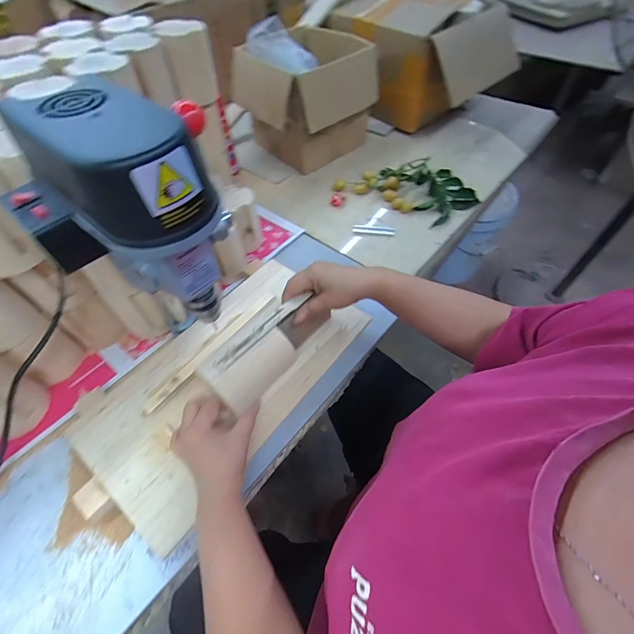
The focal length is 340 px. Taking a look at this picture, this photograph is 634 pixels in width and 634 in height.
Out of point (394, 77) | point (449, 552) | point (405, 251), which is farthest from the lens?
point (394, 77)

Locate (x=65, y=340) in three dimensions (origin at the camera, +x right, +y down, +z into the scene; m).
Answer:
(-0.376, 0.035, 0.512)

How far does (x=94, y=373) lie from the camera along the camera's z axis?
20.44 inches

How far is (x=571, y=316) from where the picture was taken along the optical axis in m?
0.280

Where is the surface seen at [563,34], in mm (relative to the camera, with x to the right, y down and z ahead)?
(1131, -1295, 1571)

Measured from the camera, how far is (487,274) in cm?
147.7

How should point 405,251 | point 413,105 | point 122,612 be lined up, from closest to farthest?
point 122,612, point 405,251, point 413,105

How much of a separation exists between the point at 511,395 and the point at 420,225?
20.02 inches

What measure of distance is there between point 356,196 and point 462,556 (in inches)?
27.13

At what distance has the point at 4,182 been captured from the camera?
33.7 cm

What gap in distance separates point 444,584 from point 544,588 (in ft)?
0.183

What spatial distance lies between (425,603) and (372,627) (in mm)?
41

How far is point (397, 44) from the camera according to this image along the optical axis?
715 millimetres

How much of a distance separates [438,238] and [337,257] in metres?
0.205

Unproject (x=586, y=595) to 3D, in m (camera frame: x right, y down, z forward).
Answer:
(0.103, 0.106, 0.131)

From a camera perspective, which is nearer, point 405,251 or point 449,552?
point 449,552

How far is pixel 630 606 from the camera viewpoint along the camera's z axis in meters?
0.121

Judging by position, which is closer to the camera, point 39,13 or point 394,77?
point 394,77

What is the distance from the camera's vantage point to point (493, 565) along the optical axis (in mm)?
157

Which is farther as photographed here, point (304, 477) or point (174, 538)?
point (304, 477)

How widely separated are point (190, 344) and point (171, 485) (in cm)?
18.9

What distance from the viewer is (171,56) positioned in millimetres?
528

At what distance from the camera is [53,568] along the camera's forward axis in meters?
0.377
